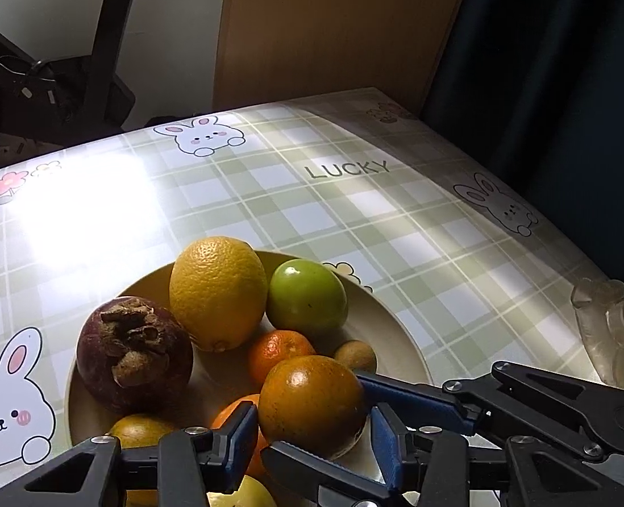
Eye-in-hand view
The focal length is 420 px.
Q1. Which has the larger depth value, point (377,63) or point (369,349)? Format: JSON
A1. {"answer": "point (377,63)"}

Q2. How far is point (421,147) from me, looking through this camera? Use centimeters. Format: JSON
A2. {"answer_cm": 47.9}

Q3. Checking: how far is point (423,406) from my camera right now? Use centimeters. Format: JSON
A3. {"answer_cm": 15.4}

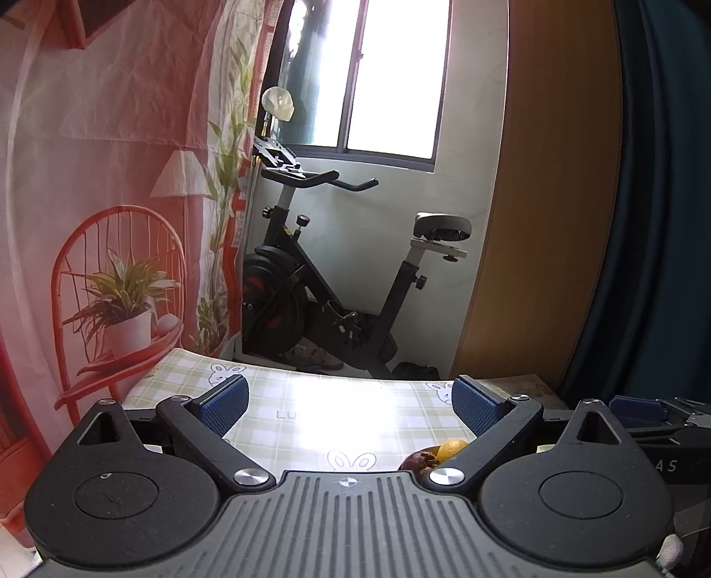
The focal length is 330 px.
Q4. Which has the larger depth value, point (84,288) or point (497,464)? Format: JSON
A4. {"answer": "point (84,288)"}

Q5. How far is point (501,240) from me, looking through this camera? Use centimeters. Format: JSON
A5. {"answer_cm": 72.7}

Q6. Checking: how far is point (512,137) from my camera right now? Use centimeters. Format: JSON
A6. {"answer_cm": 65.0}

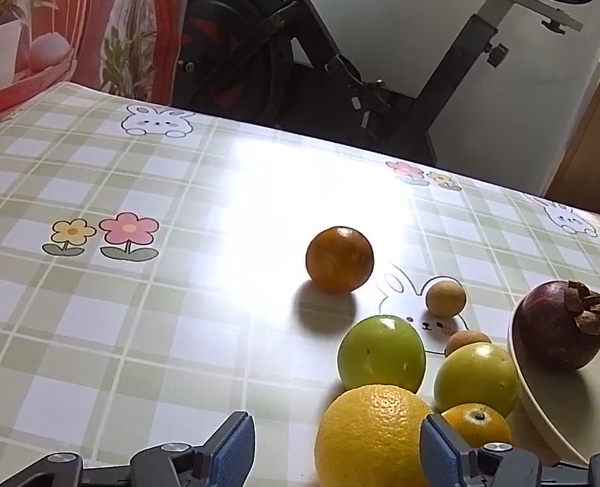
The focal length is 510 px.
Q7. Which has the larger depth value, point (16,291) or point (544,275)? Format: JSON
A7. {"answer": "point (544,275)"}

Q8. How far is point (421,375) from me, looking through this camera? Use centimeters. Format: JSON
A8. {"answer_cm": 24.8}

Q9. Checking: how far is point (383,48) from my camera right now? Use centimeters. Format: JSON
A9. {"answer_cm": 136.7}

